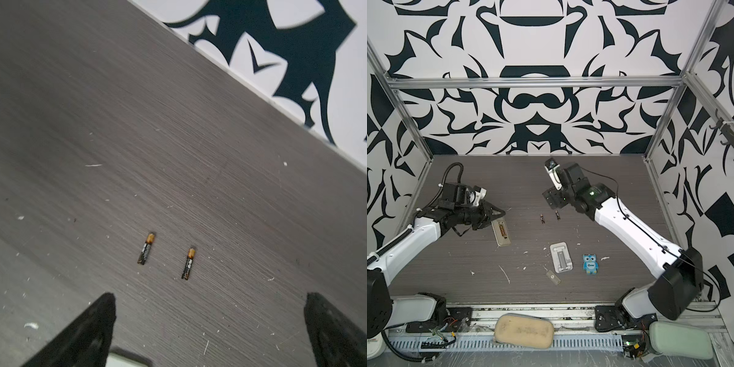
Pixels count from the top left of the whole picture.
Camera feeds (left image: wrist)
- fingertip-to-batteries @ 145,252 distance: 237 millimetres
